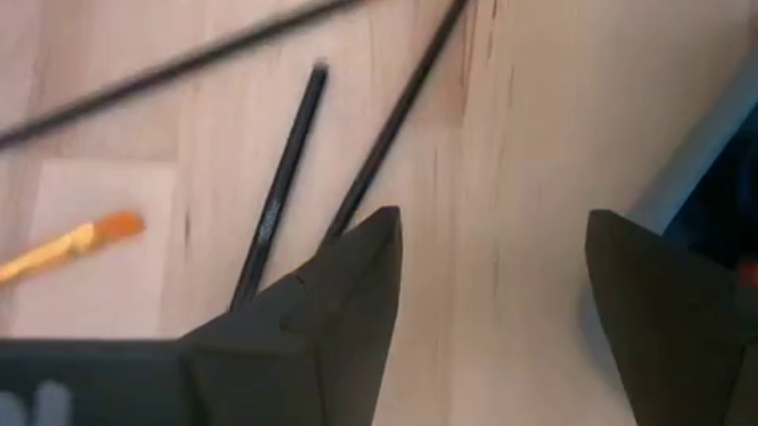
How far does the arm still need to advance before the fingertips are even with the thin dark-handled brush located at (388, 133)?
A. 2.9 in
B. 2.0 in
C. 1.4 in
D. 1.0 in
A
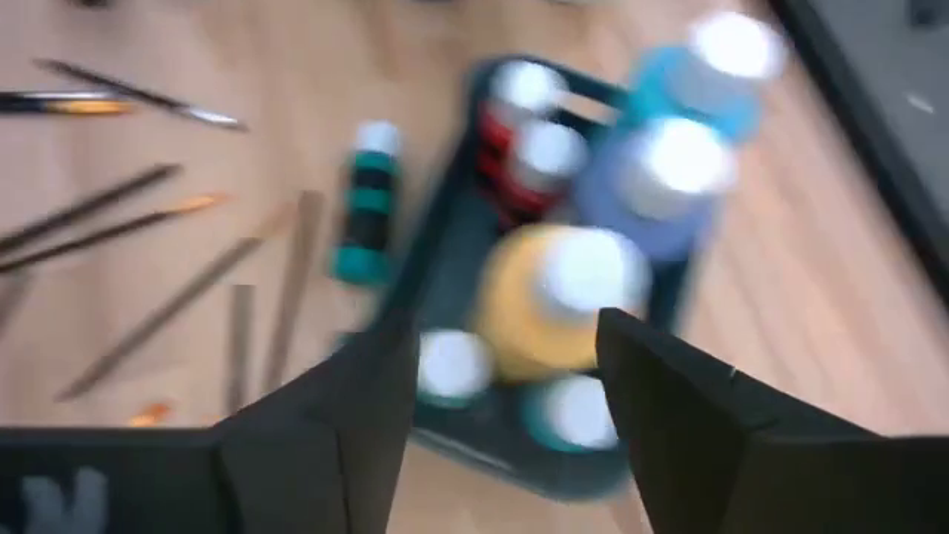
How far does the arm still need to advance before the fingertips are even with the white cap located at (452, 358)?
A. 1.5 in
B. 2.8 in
B
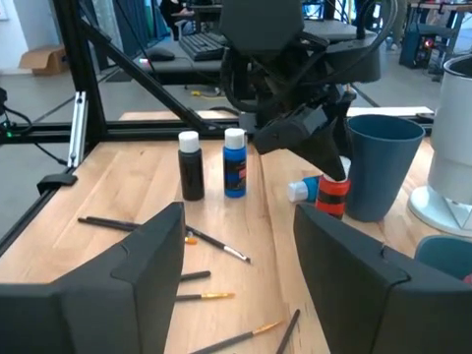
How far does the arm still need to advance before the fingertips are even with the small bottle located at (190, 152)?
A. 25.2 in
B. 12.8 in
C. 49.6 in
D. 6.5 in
B
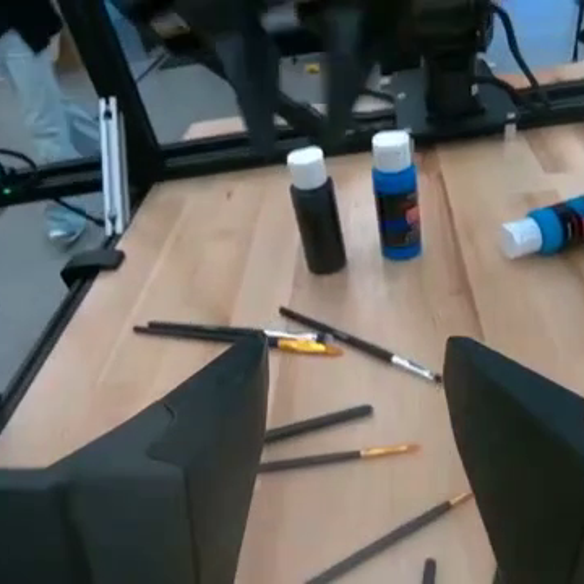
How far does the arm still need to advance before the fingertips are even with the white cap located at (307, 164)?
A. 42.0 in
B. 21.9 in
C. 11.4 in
C
